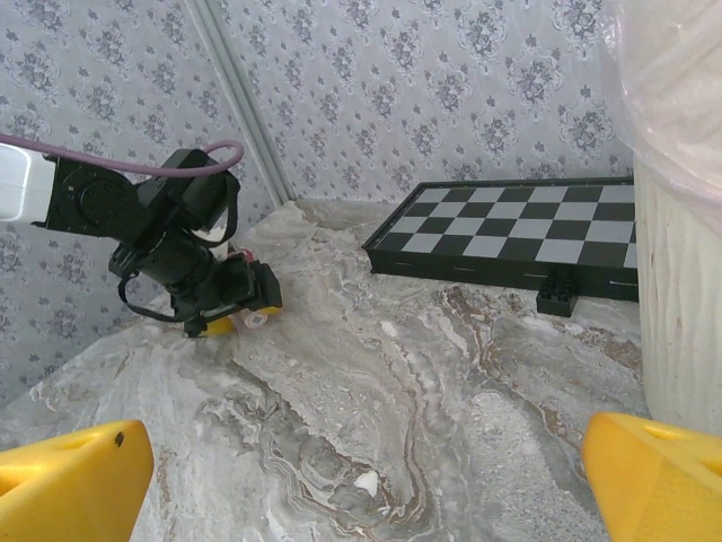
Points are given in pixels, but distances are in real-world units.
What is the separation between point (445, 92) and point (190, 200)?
382 mm

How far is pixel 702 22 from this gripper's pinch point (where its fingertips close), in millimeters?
169

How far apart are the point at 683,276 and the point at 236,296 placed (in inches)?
15.63

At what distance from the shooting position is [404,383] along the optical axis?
1.375ft

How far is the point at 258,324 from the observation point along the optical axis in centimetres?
57.0

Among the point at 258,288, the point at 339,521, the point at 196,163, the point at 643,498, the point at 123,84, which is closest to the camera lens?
the point at 643,498

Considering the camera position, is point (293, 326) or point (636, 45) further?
point (293, 326)

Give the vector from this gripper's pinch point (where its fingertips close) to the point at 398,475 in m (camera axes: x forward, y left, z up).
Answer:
(0.250, -0.027, -0.125)

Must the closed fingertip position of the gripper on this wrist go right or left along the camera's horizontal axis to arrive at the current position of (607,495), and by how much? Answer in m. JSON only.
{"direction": "right", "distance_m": 0.047}

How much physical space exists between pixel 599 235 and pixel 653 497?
1.404 feet

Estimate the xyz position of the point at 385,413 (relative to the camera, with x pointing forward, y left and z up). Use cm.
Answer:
(39.7, -2.0, -12.8)

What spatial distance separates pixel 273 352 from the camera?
0.516 metres

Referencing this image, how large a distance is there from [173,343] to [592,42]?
2.050ft

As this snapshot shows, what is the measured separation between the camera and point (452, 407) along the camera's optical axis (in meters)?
0.382

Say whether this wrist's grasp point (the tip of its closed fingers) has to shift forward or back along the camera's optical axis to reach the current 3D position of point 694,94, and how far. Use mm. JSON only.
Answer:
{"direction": "forward", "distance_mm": 65}

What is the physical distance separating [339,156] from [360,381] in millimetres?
486

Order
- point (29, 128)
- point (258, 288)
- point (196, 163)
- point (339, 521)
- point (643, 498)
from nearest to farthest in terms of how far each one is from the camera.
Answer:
point (643, 498) < point (339, 521) < point (196, 163) < point (258, 288) < point (29, 128)

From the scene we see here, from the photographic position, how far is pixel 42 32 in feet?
1.992

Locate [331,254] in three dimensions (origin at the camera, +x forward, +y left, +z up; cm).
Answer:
(66.7, 4.7, 2.5)

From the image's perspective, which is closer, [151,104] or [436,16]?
[436,16]

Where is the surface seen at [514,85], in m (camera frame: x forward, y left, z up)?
(0.546, -0.190, 0.232)

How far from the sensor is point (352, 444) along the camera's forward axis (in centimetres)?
38.0

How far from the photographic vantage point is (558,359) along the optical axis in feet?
1.274

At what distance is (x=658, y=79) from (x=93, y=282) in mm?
770

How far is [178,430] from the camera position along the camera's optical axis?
0.456m

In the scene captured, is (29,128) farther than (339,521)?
Yes

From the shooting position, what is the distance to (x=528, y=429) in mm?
343
